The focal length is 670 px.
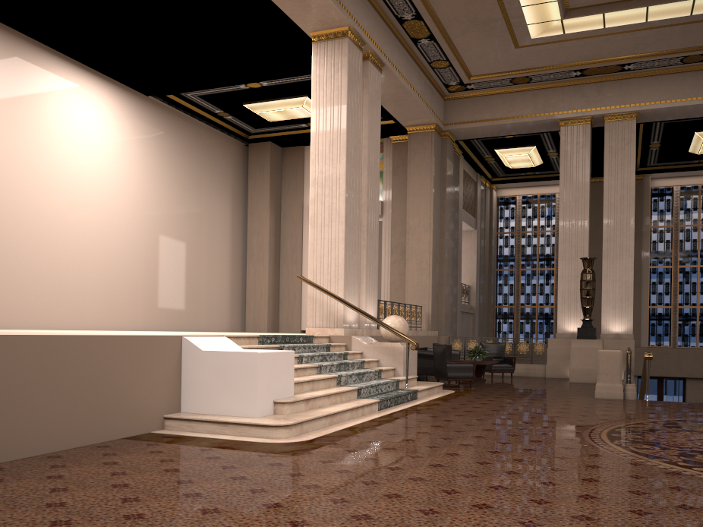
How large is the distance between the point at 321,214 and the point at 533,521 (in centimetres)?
884

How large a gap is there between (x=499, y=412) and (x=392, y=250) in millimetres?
9875

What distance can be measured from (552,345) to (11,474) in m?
13.7

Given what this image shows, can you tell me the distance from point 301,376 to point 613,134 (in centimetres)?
1145

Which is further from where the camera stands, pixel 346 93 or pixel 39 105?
pixel 39 105

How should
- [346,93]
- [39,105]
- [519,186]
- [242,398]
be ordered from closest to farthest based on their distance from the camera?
1. [242,398]
2. [346,93]
3. [39,105]
4. [519,186]

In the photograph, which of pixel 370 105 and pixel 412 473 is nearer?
pixel 412 473

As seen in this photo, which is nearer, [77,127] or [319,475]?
[319,475]

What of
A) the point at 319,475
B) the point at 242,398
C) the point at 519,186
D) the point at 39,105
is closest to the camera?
the point at 319,475

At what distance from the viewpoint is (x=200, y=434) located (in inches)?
252

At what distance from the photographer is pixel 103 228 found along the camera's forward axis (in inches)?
560

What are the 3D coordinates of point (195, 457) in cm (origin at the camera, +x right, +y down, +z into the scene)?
(-126, 156, 527)

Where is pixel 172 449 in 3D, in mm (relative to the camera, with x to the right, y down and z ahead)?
(-1529, 1589, 5584)

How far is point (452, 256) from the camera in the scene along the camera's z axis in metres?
19.0

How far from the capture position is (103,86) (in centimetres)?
1447

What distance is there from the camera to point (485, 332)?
76.7 ft

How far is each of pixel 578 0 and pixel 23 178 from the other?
10.9m

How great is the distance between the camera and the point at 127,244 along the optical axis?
1490cm

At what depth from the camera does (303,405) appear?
729cm

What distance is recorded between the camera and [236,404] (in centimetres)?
674

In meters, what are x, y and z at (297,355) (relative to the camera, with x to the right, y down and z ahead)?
(-0.75, 1.27, 9.11)

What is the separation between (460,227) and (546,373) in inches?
222

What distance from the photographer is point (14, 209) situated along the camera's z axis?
12165 millimetres
